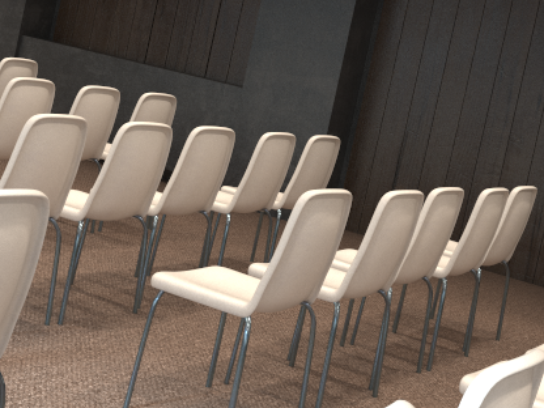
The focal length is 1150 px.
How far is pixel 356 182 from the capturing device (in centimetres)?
931

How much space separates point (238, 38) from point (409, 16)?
5.23ft

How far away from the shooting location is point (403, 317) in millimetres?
6497

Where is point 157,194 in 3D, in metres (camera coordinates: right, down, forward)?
(-0.58, -0.05, 5.92)

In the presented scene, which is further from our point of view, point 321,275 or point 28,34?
point 28,34

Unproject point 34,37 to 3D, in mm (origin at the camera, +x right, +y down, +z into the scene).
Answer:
(-2178, -1542, 10648)

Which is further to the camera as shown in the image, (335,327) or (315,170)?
(315,170)

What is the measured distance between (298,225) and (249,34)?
6.13 m

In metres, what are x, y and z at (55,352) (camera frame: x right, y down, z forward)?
(-0.83, 0.57, 4.55)

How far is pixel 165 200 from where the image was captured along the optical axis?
5485mm

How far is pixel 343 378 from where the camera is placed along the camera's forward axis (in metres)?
5.00

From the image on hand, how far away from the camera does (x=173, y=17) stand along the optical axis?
10.1 m

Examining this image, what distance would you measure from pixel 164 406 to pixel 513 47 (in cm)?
533

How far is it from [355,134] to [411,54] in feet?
2.64

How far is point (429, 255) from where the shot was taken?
16.4ft

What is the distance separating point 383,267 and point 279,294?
27.4 inches

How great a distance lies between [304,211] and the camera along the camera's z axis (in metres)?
3.84

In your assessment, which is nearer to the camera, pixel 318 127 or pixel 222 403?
pixel 222 403

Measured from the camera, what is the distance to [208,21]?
998 centimetres

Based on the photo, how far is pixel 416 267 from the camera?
498 cm

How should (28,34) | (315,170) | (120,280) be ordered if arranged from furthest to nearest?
(28,34), (315,170), (120,280)

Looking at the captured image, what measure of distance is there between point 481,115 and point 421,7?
101cm

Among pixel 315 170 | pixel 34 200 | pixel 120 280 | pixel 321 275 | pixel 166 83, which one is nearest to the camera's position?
pixel 34 200
